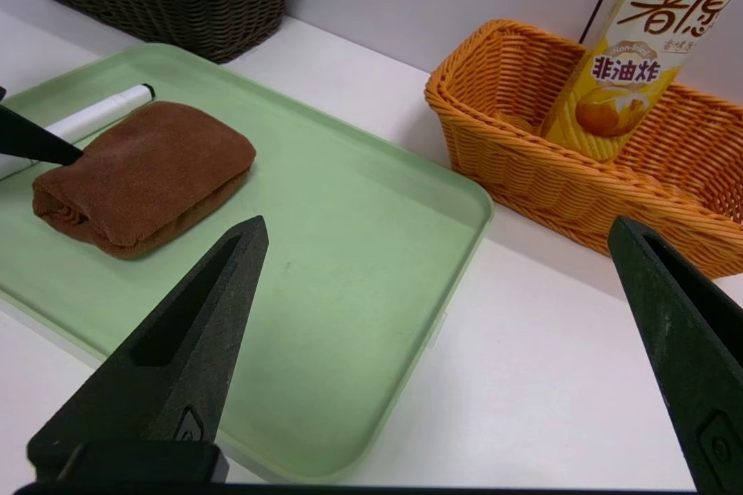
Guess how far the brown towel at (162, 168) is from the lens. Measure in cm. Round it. 28cm
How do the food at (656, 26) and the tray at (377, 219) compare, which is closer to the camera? The food
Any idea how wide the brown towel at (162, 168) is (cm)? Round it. 9cm
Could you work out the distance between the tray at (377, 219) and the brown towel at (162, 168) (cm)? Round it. 15cm
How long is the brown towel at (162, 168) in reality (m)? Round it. 0.13m
